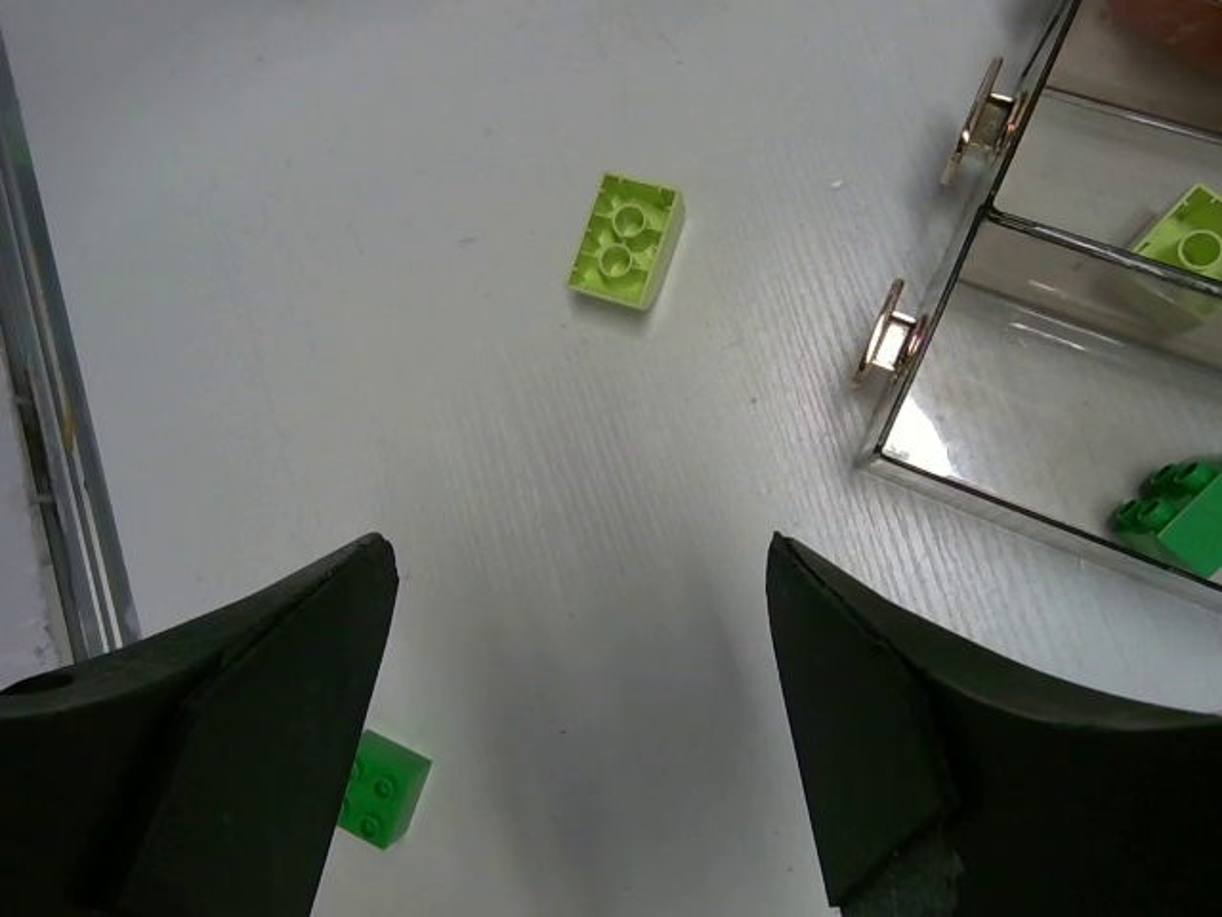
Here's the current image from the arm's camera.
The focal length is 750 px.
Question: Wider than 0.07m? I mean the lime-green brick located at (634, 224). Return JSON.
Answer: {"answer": false}

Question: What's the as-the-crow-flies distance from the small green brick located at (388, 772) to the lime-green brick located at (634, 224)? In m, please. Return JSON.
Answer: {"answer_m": 0.238}

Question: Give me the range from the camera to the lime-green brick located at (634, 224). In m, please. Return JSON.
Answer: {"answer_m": 0.295}

